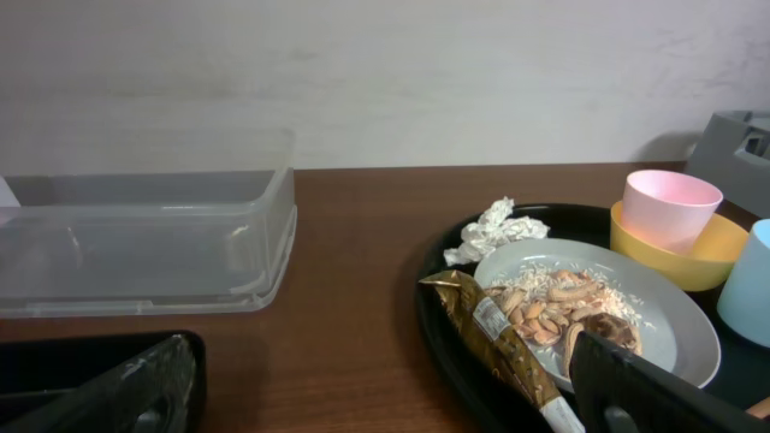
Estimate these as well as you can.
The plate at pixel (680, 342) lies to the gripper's right.
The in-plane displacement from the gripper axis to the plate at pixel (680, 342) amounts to 23.9 centimetres to the right and 15.6 centimetres down.
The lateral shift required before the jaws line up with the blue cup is 28.8 centimetres to the right.
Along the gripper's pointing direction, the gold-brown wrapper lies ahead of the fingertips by 13.7 centimetres.
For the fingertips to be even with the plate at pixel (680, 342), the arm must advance 16.7 centimetres.
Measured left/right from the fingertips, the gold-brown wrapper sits 8.2 centimetres to the right.
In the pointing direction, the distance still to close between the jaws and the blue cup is 18.0 centimetres.
